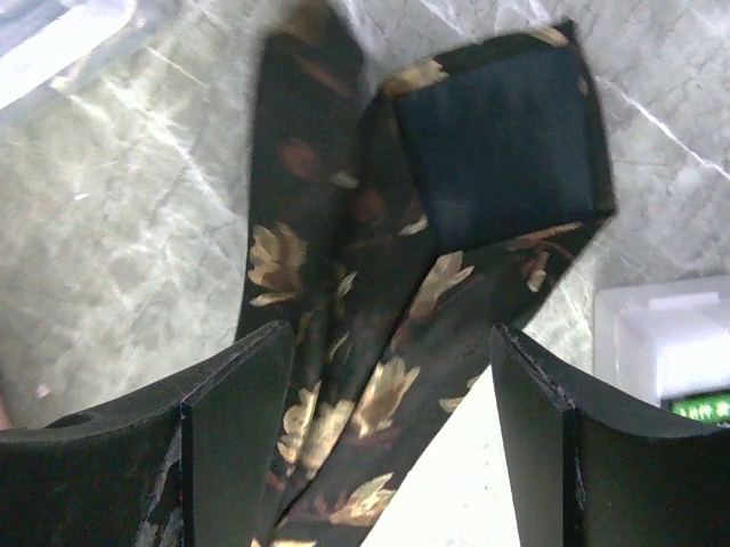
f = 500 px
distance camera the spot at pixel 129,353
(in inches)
7.1 inches
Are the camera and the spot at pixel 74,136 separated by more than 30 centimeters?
no
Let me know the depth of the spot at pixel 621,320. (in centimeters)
13.6 centimeters
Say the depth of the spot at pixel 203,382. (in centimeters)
9.8 centimeters
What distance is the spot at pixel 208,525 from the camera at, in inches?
3.6 inches
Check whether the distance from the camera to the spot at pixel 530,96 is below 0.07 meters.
no
